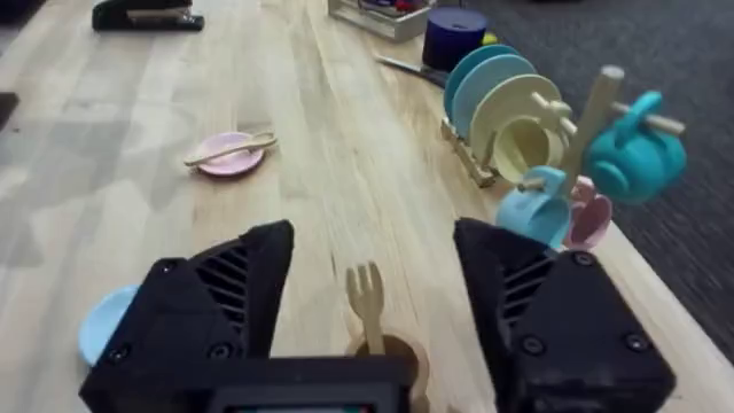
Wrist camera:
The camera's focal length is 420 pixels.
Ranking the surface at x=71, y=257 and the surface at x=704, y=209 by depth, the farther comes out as the surface at x=704, y=209.
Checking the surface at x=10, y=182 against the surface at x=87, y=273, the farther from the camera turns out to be the surface at x=10, y=182.
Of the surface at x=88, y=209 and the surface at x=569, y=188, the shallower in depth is the surface at x=569, y=188.
